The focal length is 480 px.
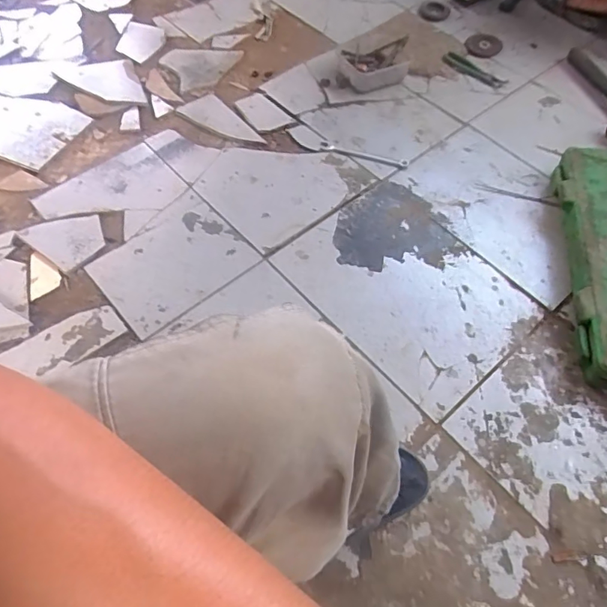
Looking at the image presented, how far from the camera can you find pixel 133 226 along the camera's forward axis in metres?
0.90

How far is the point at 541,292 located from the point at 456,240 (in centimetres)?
17.2

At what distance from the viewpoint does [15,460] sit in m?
0.15

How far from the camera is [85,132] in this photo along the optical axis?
1020mm

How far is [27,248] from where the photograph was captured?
2.792 ft

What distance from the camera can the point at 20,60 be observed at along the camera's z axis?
3.667 ft

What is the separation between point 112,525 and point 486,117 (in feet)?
3.66

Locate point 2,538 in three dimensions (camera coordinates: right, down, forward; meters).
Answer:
(-0.089, 0.070, 0.143)

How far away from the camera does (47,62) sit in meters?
1.11

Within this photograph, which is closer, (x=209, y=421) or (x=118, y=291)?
(x=209, y=421)

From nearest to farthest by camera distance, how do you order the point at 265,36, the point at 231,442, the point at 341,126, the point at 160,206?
the point at 231,442
the point at 160,206
the point at 341,126
the point at 265,36

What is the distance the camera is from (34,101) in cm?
105.1

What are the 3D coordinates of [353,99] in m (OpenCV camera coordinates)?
(0.111, -0.454, 1.075)

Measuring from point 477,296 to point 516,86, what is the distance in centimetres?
56.7

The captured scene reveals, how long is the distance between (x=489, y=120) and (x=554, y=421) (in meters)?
0.66

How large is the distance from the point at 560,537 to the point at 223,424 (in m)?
0.62

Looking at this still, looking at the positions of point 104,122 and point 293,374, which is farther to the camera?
point 104,122

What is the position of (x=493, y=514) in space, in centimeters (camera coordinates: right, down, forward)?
(25.4, 28.2, 64.1)

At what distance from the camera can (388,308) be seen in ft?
2.64

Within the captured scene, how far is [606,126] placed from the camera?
996mm

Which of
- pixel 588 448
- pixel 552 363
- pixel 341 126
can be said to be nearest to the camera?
pixel 588 448

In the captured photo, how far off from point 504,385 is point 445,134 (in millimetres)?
554

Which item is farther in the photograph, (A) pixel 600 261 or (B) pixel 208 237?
(B) pixel 208 237
